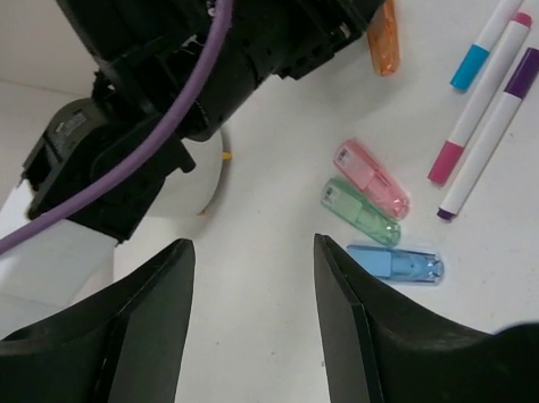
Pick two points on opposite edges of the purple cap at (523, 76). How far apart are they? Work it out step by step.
Actual span ≈ 3.0 cm
Opposite edges: (513, 95), (538, 50)
Apparent span = √((538 − 513)² + (95 − 50)²) = 51 px
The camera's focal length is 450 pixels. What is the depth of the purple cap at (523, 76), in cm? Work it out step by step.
Depth = focal length × actual span / apparent span = 450 × 3.0 / 51 = 26.5 cm
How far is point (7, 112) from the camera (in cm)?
84.0
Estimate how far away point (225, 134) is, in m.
0.56
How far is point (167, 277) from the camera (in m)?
0.11
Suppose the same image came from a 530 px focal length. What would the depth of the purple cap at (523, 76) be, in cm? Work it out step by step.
Depth = focal length × actual span / apparent span = 530 × 3.0 / 51 = 31.2 cm
